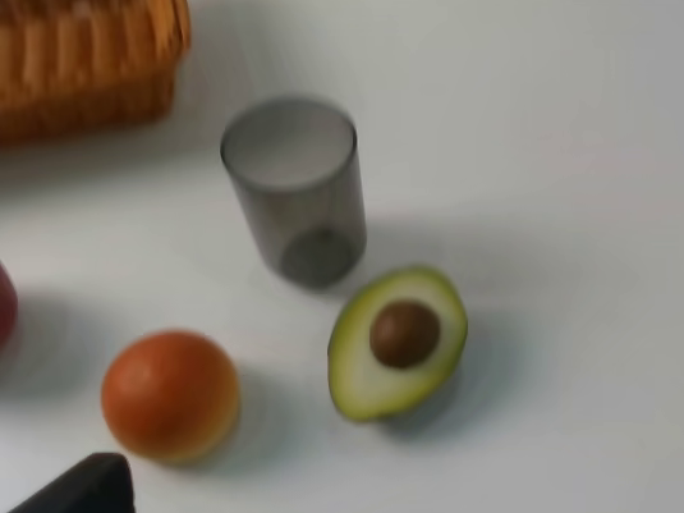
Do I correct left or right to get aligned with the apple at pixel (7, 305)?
left
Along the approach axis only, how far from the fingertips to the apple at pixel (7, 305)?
287 mm
